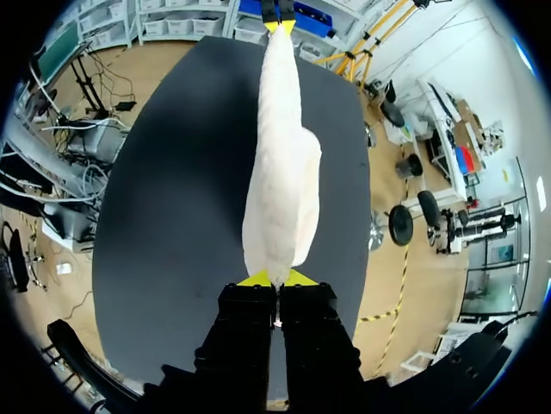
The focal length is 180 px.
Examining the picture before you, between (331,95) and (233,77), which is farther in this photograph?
(331,95)

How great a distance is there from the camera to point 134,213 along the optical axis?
294 mm

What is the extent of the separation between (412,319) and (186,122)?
259.4 cm

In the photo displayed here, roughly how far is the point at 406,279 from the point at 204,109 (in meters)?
2.105

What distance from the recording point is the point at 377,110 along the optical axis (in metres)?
1.684

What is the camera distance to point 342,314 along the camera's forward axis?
1.275ft

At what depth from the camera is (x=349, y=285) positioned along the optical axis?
41.1 cm

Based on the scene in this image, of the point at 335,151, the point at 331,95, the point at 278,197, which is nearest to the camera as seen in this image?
the point at 278,197

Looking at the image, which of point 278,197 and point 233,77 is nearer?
point 278,197

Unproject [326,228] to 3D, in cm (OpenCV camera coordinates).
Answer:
(11.2, 5.8, 42.1)

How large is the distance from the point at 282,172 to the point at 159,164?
1.123ft

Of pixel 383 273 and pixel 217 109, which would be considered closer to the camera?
pixel 217 109

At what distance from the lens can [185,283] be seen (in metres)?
0.302

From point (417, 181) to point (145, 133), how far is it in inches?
94.85

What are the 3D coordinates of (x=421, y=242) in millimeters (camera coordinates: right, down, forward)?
(1660, 445, 1617)

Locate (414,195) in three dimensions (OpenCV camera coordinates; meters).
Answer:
(1.567, -0.109, 1.687)

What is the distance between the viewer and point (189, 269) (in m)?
0.311

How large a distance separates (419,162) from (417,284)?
1.366 metres

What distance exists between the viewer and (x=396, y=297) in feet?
4.426

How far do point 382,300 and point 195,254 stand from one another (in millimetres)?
1657

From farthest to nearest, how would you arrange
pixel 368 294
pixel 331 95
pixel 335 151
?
pixel 368 294 → pixel 331 95 → pixel 335 151

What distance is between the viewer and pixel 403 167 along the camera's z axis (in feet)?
5.175

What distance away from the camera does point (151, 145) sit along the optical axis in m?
0.328
